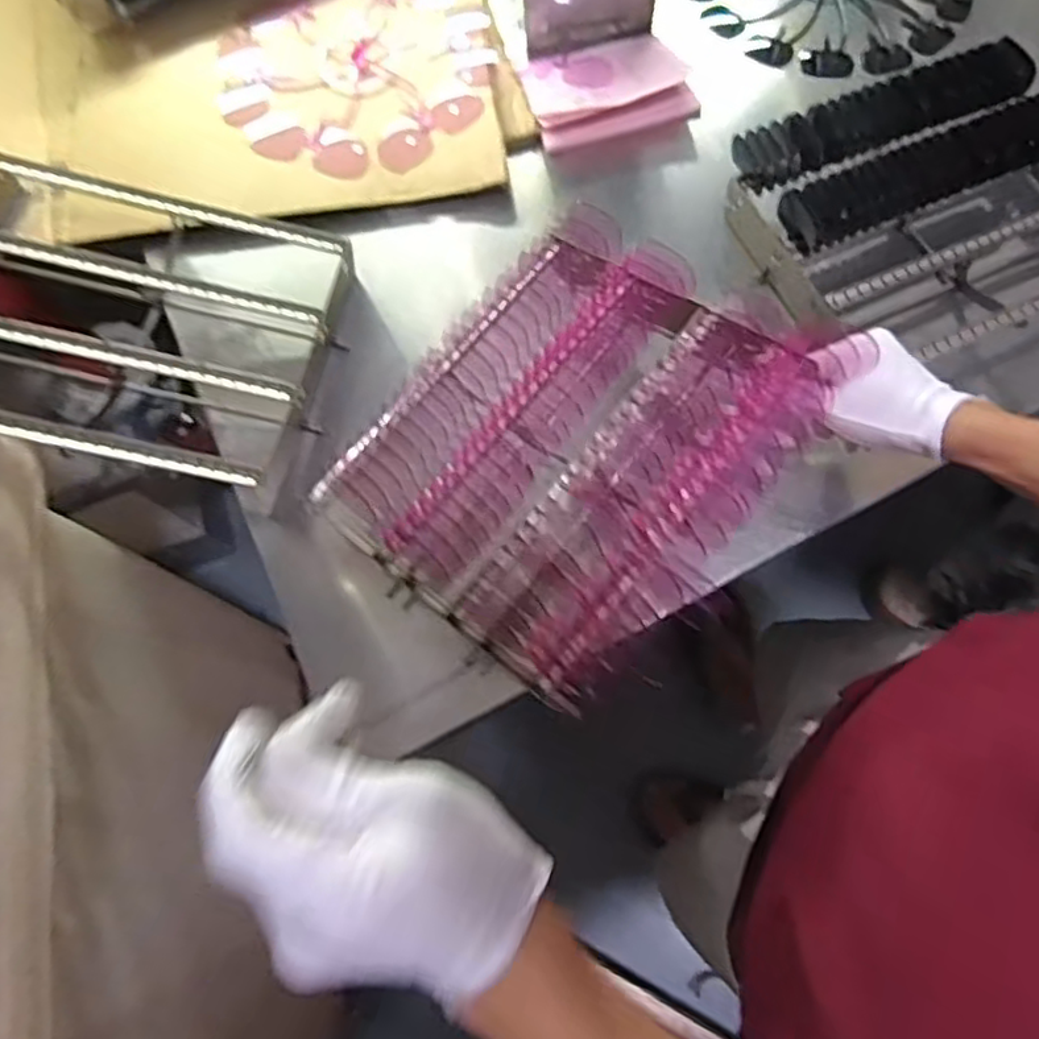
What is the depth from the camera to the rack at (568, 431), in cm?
57.6
